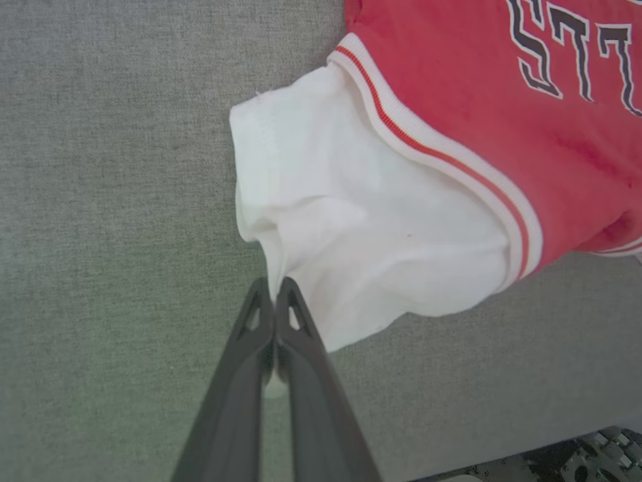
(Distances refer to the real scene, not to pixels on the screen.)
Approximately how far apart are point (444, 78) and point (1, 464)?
0.824 ft

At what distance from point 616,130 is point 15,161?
0.901 ft

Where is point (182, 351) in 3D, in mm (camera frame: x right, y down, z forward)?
(-56, 45, 128)

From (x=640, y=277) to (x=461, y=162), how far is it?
0.479 feet

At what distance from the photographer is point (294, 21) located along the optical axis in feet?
0.46

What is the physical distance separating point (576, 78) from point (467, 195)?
10.9 cm

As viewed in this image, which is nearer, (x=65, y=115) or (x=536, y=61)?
(x=65, y=115)

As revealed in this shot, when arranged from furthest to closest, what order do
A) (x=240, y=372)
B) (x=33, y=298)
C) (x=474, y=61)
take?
(x=474, y=61) > (x=33, y=298) > (x=240, y=372)

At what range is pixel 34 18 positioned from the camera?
0.372 ft

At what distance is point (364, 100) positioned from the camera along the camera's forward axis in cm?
13.8

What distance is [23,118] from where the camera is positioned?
11.1 centimetres

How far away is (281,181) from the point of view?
0.413 feet

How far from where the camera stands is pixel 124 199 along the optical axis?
0.12 meters

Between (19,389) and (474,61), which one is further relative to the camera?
(474,61)

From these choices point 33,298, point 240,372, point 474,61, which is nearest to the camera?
point 240,372

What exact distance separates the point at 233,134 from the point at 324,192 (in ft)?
0.14

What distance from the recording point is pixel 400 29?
0.15 metres

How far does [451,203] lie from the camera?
142 mm

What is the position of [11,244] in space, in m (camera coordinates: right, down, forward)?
(-0.119, 0.001, 0.111)

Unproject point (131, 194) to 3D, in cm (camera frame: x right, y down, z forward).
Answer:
(-7.4, -1.8, 12.0)

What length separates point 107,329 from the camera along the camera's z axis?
0.12m

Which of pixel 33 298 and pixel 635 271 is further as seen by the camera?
pixel 635 271

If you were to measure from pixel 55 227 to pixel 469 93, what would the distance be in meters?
0.18
